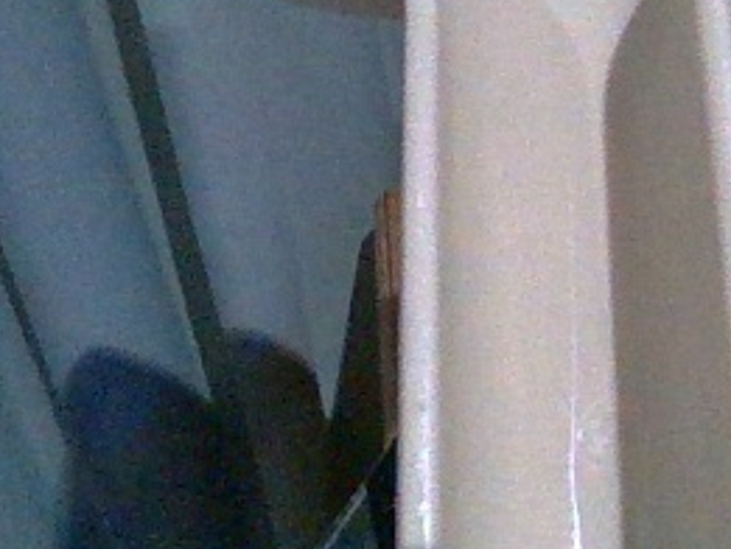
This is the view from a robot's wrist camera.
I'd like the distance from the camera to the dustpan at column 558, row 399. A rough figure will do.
94 millimetres.
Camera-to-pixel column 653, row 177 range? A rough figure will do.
92 millimetres.
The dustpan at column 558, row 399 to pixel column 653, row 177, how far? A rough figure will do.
20 millimetres.
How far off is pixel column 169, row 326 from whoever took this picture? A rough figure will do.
834 millimetres.
